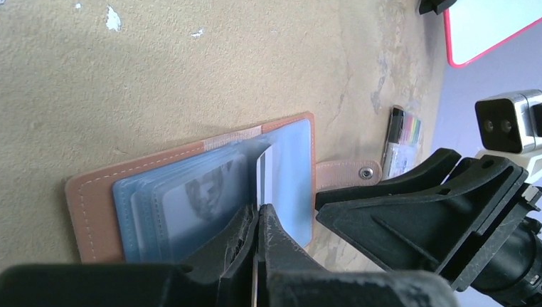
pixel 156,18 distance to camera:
119 mm
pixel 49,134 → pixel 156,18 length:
58 mm
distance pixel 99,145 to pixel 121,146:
8 mm
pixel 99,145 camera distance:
109 mm
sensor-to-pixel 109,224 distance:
111 mm
